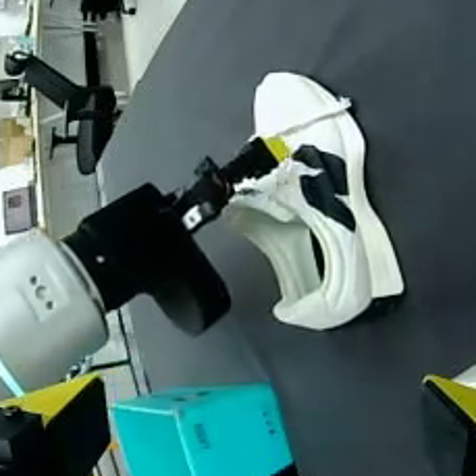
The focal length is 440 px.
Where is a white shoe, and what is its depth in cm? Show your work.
Position in the image: (306, 208)
Edges: (228, 221), (363, 184)
Span in pixels = sqrt((363 - 228)**2 + (221 - 184)**2) = 140 px
Real span ~ 14.0 cm
Distance = focal length * real span / span in pixels = 440 * 14.0 / 140 = 44.0 cm
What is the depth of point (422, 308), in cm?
39.5
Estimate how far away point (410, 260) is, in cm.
40.5
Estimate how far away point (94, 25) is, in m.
3.933
